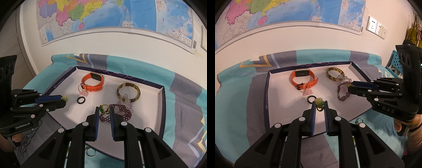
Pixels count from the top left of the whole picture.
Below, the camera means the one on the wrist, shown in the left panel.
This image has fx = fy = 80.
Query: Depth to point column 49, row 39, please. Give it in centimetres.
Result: Around 36.4 cm.
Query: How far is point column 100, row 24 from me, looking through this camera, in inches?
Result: It's 8.2 in away.
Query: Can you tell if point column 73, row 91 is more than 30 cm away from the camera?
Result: no
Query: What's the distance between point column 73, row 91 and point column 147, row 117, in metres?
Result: 0.210 m
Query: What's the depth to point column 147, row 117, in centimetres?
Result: 14.8 cm or so.
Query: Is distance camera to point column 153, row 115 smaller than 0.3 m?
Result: yes
